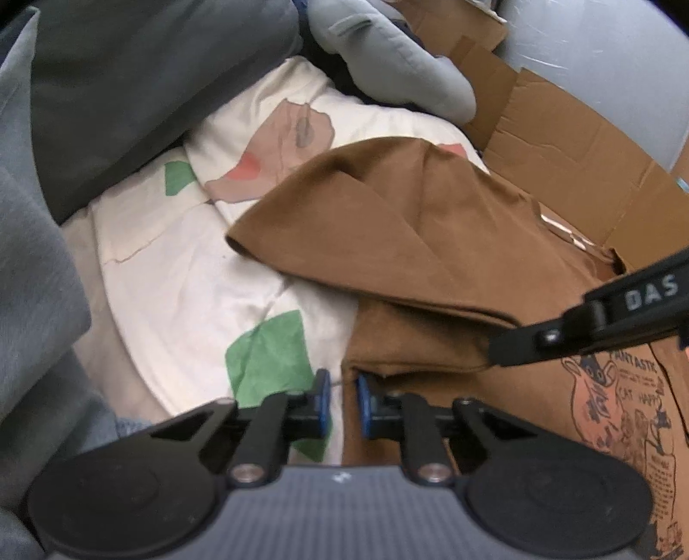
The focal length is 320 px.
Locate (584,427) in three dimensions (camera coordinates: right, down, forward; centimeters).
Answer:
(17.4, 9.4, 16.5)

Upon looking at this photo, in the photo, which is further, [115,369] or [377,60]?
[377,60]

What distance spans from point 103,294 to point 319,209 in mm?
142

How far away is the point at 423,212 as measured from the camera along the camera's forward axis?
0.241m

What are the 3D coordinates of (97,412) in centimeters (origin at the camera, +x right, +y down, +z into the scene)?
(-9.8, 4.7, 9.3)

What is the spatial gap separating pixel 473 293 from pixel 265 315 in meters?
0.139

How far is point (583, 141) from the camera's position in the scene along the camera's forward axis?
1.258 ft

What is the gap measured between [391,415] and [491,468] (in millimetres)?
43

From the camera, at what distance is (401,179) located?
22.2 centimetres

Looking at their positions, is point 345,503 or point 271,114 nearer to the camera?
point 345,503

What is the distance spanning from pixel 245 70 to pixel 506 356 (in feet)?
1.069

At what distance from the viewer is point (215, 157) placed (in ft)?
0.833

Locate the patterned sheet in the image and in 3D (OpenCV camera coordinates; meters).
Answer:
[194, 276], at (-0.086, -0.011, 0.170)

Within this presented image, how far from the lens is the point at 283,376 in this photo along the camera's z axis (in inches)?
5.70

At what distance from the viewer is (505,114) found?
0.446 meters

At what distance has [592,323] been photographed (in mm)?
95

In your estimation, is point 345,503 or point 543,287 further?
point 543,287

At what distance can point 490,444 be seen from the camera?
0.210 feet
